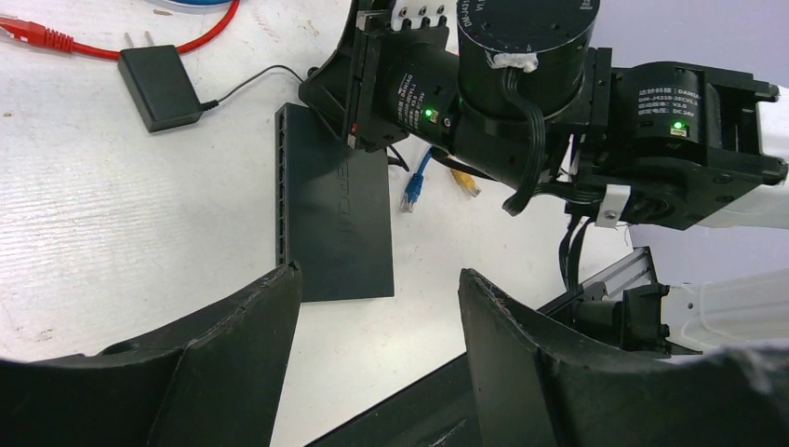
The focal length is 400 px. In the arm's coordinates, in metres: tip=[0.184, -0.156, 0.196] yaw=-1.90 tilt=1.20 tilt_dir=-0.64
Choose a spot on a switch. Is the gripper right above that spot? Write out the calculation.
Switch: at (340, 220)
Going straight down, the gripper lands at: (224, 291)
Offset right in the image ≈ 0.080 m
Offset up in the image ≈ 0.061 m
Image right, in the arm's axes = (cos(yaw), sin(yaw)) = (cos(-1.90), sin(-1.90)) = (-0.323, -0.946)
Image up, in the arm's axes = (-sin(yaw), cos(yaw)) = (0.946, -0.323)
Move = offset right · image right + offset up · image up = 0.080 · (-0.323, -0.946) + 0.061 · (0.946, -0.323) = (0.032, -0.095) m
Goal = tip + move = (0.184, -0.156) + (0.032, -0.095) = (0.216, -0.251) m
Length of the move = √(0.032² + (-0.095)²) = 0.100 m
Lined up (within 0.02 m)? 0.100 ≥ 0.02, so no
